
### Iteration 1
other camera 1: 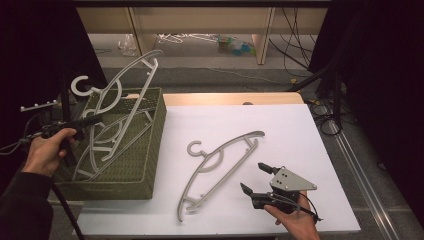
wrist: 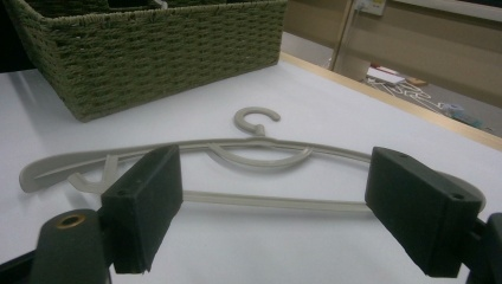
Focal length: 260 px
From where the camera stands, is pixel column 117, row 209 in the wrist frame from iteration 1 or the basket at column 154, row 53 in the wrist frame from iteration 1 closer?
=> pixel column 117, row 209 in the wrist frame from iteration 1

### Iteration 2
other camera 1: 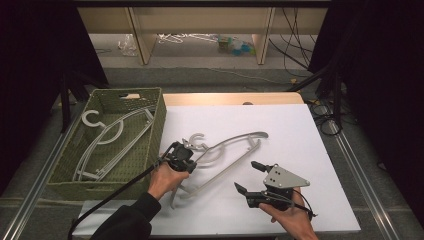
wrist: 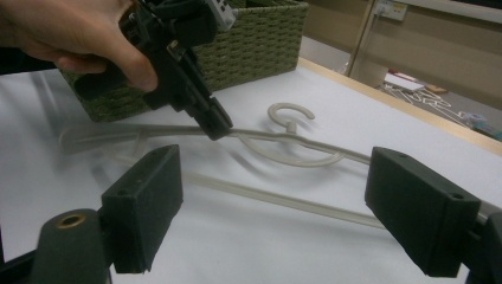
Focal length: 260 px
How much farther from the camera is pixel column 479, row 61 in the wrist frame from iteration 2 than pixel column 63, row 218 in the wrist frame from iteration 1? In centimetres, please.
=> 94.7 cm
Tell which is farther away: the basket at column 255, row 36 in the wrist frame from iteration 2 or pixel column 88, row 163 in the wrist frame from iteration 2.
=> the basket at column 255, row 36 in the wrist frame from iteration 2
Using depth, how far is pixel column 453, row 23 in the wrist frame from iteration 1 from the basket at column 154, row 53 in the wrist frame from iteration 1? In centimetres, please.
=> 120.4 cm
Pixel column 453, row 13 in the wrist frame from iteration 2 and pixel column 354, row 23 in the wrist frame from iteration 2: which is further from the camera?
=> pixel column 354, row 23 in the wrist frame from iteration 2
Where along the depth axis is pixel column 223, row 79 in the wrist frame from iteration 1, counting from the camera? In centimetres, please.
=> 45.2 cm
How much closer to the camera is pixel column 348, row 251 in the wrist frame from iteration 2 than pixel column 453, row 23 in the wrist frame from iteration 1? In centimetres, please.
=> 80.3 cm
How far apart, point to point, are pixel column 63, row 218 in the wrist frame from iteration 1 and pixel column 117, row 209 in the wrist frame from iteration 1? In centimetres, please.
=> 1.4 cm
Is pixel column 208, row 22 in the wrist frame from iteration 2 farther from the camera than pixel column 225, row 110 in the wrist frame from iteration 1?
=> no
